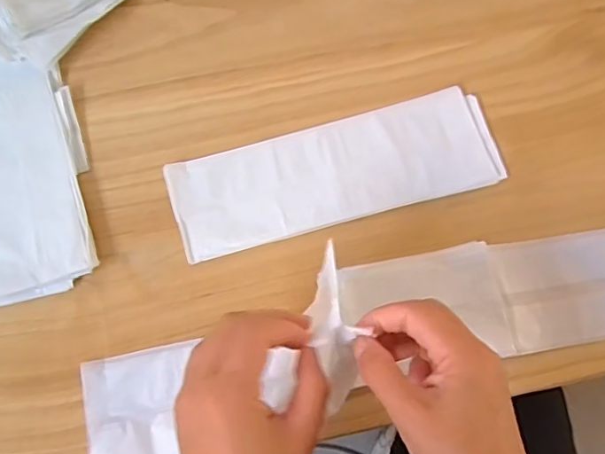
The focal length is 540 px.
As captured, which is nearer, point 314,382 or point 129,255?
point 314,382

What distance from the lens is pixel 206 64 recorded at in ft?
1.53

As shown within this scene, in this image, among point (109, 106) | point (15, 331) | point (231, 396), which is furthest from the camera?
point (109, 106)

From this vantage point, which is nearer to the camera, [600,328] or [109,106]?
[600,328]

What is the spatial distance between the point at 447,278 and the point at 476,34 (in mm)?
227

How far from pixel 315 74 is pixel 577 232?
24.6cm

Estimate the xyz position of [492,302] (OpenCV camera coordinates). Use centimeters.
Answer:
(13.8, 5.5, 40.1)

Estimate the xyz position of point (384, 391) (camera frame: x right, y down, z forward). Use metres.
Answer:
(0.042, 0.085, 0.280)

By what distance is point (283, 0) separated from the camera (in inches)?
19.25

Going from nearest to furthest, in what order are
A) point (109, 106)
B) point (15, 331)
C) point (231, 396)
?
point (231, 396)
point (15, 331)
point (109, 106)

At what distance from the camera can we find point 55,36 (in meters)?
0.45

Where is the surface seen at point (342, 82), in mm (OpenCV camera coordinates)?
(33, -124, 466)

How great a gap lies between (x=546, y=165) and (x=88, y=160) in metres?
0.37

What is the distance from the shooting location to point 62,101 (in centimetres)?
44.3

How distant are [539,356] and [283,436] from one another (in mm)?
221

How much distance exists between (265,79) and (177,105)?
0.08m

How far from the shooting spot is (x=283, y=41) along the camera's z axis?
0.48 metres

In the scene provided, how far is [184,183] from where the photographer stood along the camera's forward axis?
0.43m

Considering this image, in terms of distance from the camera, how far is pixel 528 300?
41.1cm

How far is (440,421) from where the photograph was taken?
26.4 centimetres

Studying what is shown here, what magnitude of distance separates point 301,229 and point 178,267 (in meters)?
0.10

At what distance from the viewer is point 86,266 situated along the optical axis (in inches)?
15.64

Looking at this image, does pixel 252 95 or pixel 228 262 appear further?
pixel 252 95
